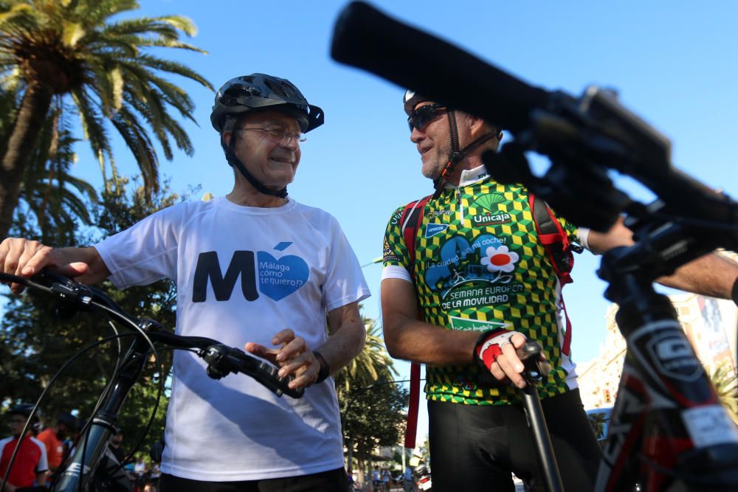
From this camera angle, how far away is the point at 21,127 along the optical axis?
507 inches

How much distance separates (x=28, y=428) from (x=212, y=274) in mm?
1044

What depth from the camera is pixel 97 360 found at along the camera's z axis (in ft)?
58.5

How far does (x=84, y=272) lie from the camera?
2396mm

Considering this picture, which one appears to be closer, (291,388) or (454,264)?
(291,388)

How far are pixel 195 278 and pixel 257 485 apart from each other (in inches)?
38.4

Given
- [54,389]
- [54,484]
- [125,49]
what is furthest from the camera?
[54,389]

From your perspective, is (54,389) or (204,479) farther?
(54,389)

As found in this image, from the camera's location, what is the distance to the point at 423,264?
2.93 m

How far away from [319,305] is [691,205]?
7.27 ft

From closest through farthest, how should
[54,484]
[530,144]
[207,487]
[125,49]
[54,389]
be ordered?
[530,144] < [54,484] < [207,487] < [125,49] < [54,389]

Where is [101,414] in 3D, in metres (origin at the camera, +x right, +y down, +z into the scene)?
(-0.91, 0.57, 2.13)

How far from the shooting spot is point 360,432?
31875mm

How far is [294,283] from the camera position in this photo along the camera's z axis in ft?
9.72

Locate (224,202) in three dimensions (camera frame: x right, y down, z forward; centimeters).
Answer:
(-76, -23, 328)

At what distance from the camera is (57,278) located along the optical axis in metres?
2.21

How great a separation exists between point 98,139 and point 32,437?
8197 millimetres

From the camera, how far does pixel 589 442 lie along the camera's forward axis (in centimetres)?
248

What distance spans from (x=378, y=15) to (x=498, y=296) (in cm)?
194

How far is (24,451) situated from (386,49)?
883cm

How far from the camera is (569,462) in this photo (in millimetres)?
2426

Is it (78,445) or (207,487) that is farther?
(207,487)

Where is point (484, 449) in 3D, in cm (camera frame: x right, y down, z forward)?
(47, 82, 252)
